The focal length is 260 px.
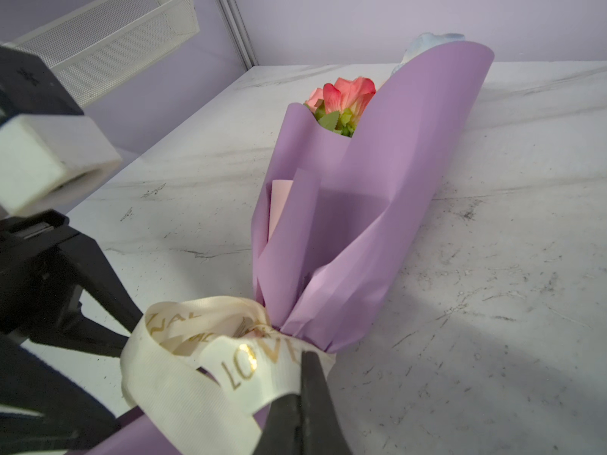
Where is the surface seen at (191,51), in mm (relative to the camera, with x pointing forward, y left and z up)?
(599, 270, 397)

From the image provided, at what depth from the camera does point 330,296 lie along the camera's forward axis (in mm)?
139

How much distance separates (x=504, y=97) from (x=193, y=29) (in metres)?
0.527

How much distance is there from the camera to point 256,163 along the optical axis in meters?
0.389

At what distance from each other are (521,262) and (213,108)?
2.024 feet

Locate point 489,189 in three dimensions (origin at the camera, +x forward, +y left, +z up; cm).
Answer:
(24.3, -17.3, 3.4)

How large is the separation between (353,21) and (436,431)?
560mm

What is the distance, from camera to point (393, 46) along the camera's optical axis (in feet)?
1.467

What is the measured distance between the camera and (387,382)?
178mm

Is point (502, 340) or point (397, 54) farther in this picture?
point (397, 54)

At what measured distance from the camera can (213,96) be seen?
0.669m

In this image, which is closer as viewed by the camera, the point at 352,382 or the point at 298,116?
the point at 352,382

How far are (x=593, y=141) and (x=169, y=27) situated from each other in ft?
1.969

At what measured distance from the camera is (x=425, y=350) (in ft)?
0.598

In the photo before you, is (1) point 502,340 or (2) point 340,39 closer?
(1) point 502,340

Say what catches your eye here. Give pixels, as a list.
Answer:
- ribbon [182,386]
- lilac paper cone [372,197]

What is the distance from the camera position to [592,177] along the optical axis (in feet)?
0.720

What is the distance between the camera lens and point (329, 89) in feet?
0.989
